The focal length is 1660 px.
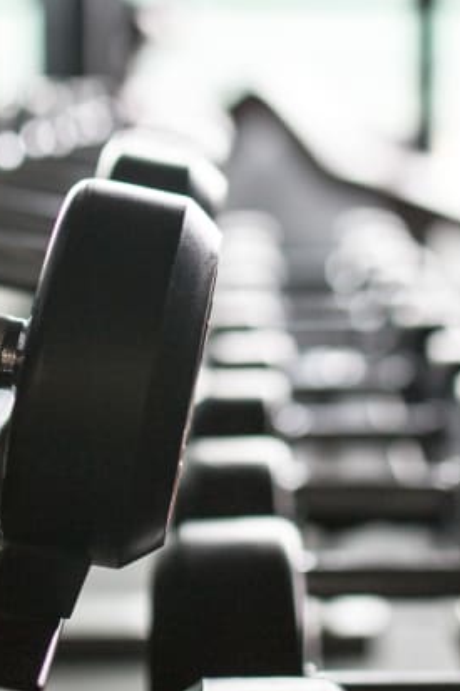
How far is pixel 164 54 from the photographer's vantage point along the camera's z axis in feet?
10.8

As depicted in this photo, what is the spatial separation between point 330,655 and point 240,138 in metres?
2.45

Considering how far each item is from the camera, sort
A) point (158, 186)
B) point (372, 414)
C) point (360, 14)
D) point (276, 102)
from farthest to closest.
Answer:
1. point (360, 14)
2. point (276, 102)
3. point (372, 414)
4. point (158, 186)

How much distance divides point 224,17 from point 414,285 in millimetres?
2531

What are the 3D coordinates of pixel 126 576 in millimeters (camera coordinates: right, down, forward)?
(-161, 356, 2606)

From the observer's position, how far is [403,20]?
4988mm

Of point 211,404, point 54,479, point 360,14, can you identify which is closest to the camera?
point 54,479

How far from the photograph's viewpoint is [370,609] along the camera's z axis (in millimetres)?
2282

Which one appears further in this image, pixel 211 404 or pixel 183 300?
pixel 211 404

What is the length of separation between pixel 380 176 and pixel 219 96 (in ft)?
3.82

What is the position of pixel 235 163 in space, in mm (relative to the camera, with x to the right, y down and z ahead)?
(15, -533, 4837)

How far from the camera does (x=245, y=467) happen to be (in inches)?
47.4

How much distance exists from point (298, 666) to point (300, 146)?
2281mm

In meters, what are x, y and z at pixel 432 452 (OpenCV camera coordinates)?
(0.25, 0.13, 2.07)

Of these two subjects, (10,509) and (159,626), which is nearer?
(10,509)

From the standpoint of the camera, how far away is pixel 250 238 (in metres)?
3.17

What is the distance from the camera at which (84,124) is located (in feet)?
8.97

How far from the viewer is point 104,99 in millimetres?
3292

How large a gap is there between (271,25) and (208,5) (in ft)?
0.82

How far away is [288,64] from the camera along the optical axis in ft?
17.9

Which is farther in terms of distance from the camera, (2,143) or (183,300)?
(2,143)

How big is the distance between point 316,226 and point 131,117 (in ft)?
9.71

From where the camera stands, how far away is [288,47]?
17.4 feet
